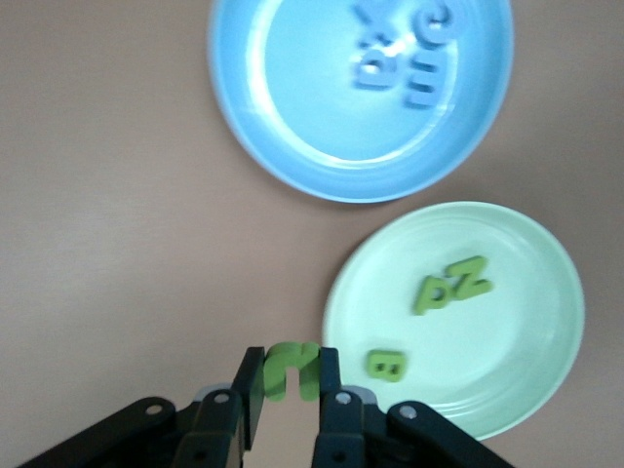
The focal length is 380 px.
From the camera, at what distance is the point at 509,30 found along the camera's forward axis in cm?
24.9

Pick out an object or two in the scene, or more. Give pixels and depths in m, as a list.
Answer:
- green plate (526,332): 0.310 m
- green letter (284,374): 0.152 m

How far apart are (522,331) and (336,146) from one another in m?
0.214

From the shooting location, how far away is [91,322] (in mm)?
301

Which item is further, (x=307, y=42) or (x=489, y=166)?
(x=489, y=166)

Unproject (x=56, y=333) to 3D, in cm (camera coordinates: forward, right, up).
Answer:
(30.2, -20.9, -7.7)

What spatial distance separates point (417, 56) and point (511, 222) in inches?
5.43

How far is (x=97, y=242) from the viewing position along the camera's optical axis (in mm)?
289

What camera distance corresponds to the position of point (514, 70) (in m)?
0.277

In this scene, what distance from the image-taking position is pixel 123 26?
26.1 centimetres

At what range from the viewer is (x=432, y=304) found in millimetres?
296

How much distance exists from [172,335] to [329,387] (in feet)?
0.714

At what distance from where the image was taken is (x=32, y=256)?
0.290 m

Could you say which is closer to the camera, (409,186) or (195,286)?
(409,186)

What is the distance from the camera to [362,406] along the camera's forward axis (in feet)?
0.379

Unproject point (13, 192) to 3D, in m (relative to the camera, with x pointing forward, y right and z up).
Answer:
(0.280, -0.226, 0.034)

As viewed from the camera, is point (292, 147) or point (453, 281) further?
point (453, 281)

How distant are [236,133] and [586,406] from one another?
374 mm
